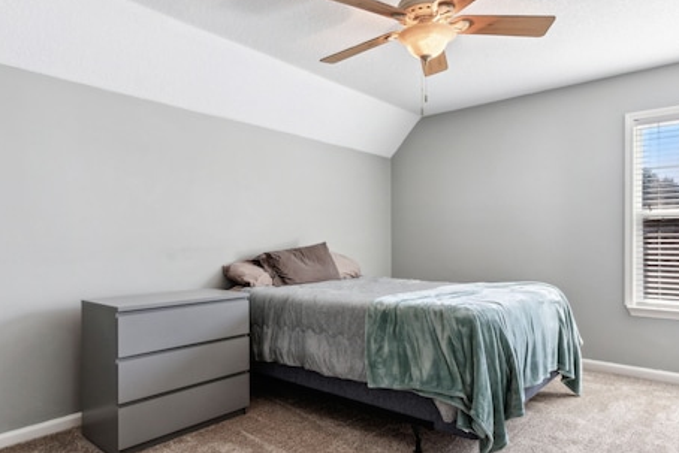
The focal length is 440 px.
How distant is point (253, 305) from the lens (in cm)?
301

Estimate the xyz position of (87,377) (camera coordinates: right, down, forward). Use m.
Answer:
(-1.38, 0.83, 2.40)

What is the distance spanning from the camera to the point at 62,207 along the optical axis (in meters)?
2.55

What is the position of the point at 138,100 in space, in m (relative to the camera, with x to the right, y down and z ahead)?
(-1.32, -0.83, 2.93)

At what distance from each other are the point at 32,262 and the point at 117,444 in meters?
1.10

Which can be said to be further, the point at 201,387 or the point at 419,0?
the point at 201,387

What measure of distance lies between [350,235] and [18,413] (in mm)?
2990

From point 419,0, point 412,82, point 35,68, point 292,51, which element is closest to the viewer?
point 419,0

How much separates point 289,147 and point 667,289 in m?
3.26

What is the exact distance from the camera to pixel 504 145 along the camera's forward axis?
4139 millimetres

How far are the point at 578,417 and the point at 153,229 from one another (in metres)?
2.94

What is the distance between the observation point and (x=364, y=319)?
7.80ft

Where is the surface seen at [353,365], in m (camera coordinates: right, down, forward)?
(0.08, 0.76, 2.37)

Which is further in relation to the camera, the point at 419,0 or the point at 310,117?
the point at 310,117

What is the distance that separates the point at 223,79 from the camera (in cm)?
318

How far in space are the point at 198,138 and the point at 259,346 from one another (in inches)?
61.7

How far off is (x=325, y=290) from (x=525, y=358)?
1.29 m

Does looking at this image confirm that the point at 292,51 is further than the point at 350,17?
Yes

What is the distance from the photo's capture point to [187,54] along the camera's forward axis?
288 cm

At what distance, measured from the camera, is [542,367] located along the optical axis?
7.92 ft

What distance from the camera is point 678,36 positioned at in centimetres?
287

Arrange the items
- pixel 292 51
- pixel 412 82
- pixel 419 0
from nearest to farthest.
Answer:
1. pixel 419 0
2. pixel 292 51
3. pixel 412 82

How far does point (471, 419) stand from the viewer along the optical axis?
194 cm
